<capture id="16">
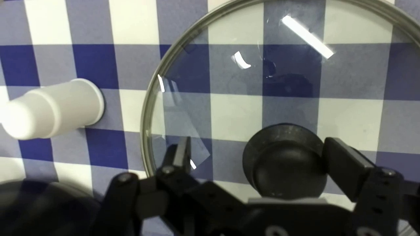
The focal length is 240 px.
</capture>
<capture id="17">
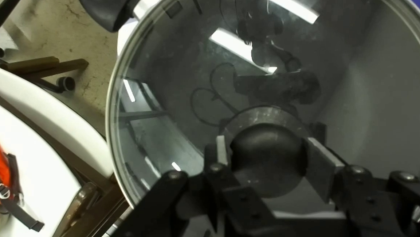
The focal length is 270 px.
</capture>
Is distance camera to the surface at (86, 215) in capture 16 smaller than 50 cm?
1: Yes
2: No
1
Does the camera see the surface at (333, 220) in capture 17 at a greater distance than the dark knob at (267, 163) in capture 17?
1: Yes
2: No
2
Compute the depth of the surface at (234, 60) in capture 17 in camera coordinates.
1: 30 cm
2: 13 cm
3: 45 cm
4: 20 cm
4
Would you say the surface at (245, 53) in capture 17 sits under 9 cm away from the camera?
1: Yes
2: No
2
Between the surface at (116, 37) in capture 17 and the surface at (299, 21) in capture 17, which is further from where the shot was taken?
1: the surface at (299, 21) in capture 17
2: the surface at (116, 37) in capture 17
2
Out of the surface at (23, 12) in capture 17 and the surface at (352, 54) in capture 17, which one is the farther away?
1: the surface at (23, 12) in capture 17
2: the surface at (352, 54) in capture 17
1
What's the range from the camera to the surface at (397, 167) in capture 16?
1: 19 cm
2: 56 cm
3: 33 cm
1
